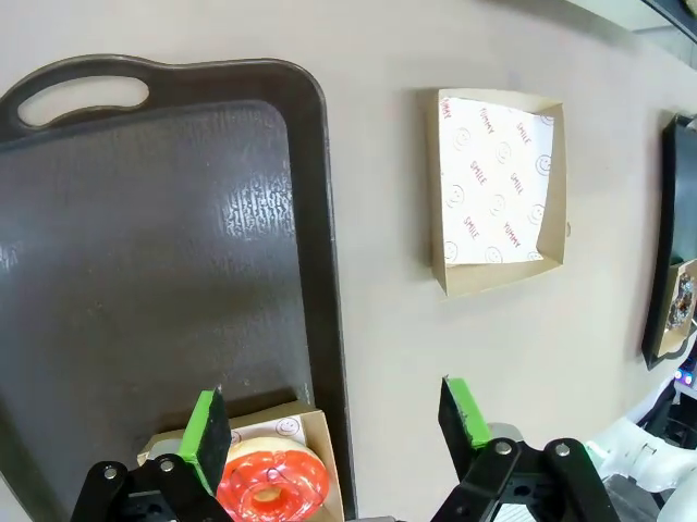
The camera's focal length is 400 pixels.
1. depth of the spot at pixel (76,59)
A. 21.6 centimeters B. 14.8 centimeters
B. 14.8 centimeters
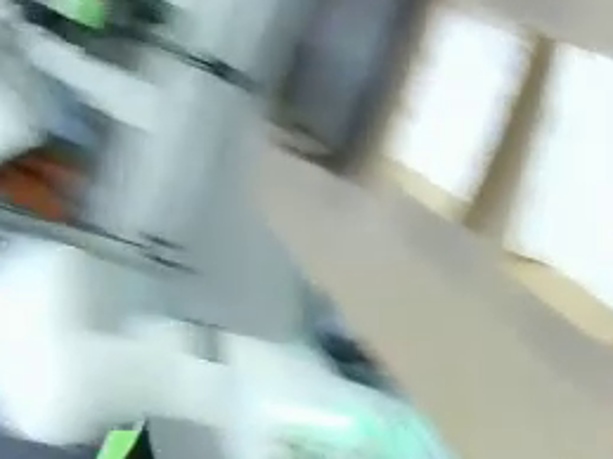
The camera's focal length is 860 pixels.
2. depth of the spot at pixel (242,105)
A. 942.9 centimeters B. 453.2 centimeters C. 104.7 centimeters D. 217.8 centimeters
B. 453.2 centimeters
